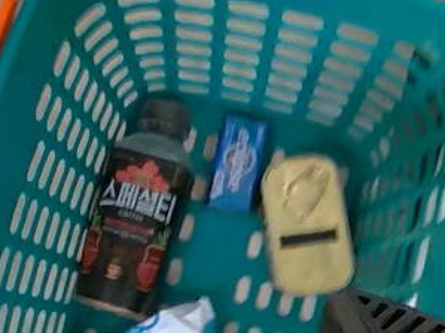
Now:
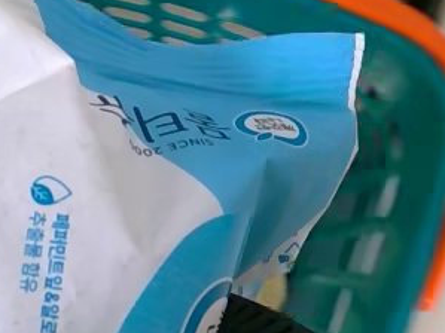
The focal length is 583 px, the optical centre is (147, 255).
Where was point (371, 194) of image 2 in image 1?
[433, 151]
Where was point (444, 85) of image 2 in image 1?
out of view
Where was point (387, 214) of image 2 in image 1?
out of view
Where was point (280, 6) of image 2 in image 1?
out of view
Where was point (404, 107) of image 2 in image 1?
out of view
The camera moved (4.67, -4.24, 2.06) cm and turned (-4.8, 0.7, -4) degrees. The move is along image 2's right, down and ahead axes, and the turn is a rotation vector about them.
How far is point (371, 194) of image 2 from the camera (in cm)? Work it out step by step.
Match in image 1: (433, 151)
Lens distortion: small
Corrected for the turn = (433, 151) rotated by (4.8, -0.7, 4) degrees = (437, 121)
Disparity in y = 121 - 194 = -73 px
Pixels from centre = 121 - 255 = -134 px
Depth = (focal length · move down - pixels from centre · move ahead) / disparity = (583 · (-4.24) - (-134) · 2.06) / (-73) = (-2471.92 - (-276.04)) / (-73) = -2195.88 / (-73) = 30.1 cm
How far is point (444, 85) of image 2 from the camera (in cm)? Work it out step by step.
Match in image 1: out of view, so can't triangulate
Depth ≈ 25.2 cm
